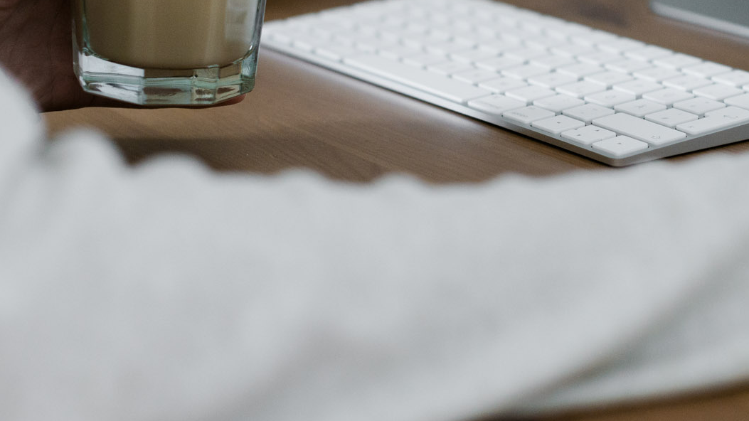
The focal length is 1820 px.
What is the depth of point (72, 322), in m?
0.543
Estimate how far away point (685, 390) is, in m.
0.579
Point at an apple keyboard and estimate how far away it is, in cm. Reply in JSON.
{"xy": [538, 72], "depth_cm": 80.7}
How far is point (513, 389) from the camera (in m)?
0.558
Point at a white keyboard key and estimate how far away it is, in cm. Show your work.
Pixel: (416, 77)
Edges: (346, 57), (486, 94)
Size in the image = √((486 − 346)² + (94 − 57)²) = 145 px
Actual size ≈ 6.3 cm
Distance from the camera = focal length × actual size ÷ size in the image = 1820 × 6.3 ÷ 145 = 79.1 cm
